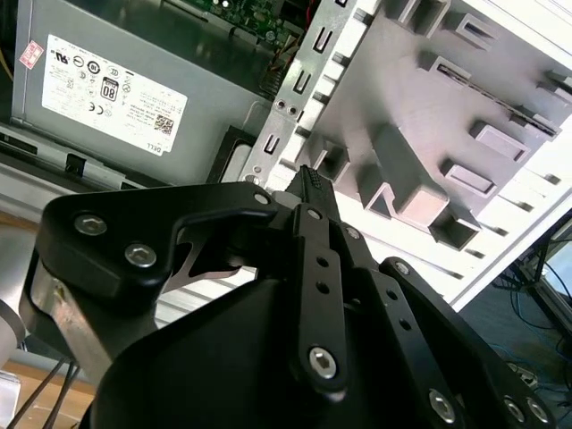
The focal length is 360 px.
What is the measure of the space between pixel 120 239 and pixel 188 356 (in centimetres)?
3.1

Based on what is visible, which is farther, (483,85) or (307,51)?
(483,85)

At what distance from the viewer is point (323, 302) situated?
8.1 centimetres

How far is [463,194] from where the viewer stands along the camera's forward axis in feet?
1.285

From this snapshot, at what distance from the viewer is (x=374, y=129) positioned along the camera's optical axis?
35.8 cm

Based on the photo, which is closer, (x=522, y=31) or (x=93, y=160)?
(x=93, y=160)

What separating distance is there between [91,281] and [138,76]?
0.513 feet

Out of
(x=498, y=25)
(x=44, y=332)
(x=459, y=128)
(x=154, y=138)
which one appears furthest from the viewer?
(x=459, y=128)

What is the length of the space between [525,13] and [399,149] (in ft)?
0.524

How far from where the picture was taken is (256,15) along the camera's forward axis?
297mm

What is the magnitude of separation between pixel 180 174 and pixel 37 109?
0.294ft

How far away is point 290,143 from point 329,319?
12.40 inches

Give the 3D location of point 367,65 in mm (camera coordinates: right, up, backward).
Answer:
(77, 136, -327)

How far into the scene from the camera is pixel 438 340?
3.93 inches

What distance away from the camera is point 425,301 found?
0.352 ft

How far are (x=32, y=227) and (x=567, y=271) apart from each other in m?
1.616

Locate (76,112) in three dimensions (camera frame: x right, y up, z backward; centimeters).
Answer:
(-12.2, 5.8, -20.6)

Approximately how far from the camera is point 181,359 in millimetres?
62

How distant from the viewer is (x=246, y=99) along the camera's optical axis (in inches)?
7.80

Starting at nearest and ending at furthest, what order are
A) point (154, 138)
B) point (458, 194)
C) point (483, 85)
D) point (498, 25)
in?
point (154, 138)
point (498, 25)
point (483, 85)
point (458, 194)

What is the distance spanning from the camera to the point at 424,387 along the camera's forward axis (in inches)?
2.71

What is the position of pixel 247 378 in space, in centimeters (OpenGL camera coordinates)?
(-0.7, -3.0, -6.4)

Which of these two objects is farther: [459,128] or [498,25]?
[459,128]
